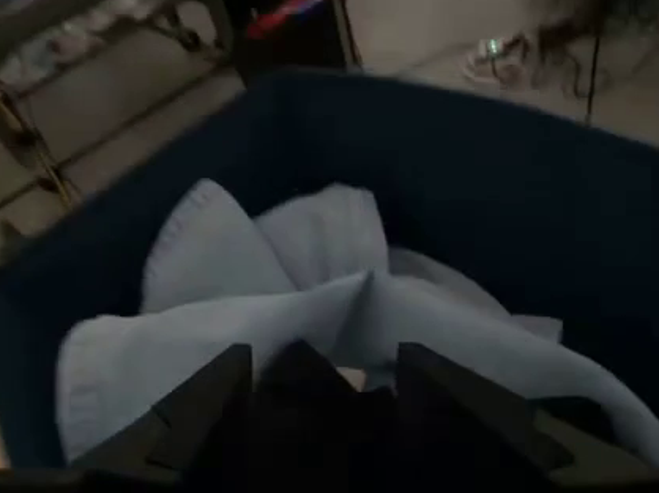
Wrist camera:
- Give the straight-line distance between the black garment seen at (x=312, y=402) and the tool tip. Say it as you would aloud.
- five inches
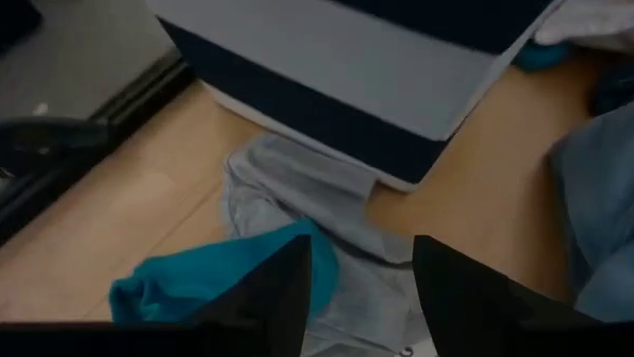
- Give the straight-line distance between the pale grey-blue cloth seen at (x=332, y=203) and the tool tip. Say it as you would aloud.
- six inches
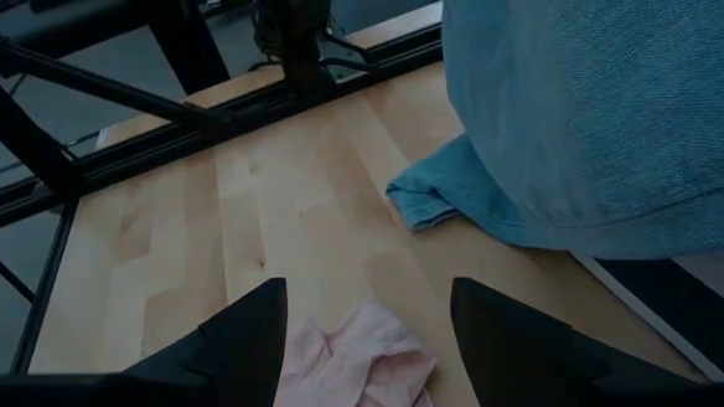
- Give the straight-line distance between the pink garment seen at (x=358, y=377) and the tool tip. Say it as you would aloud.
- eight inches
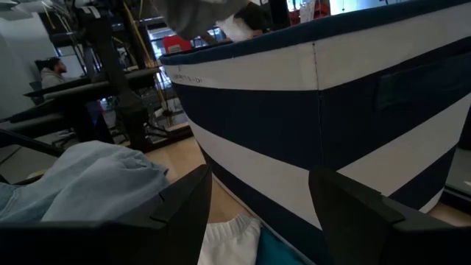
- Give the straight-line distance between the bin seen at (x=317, y=110) and the tool tip. Say it as you would aloud.
- three inches
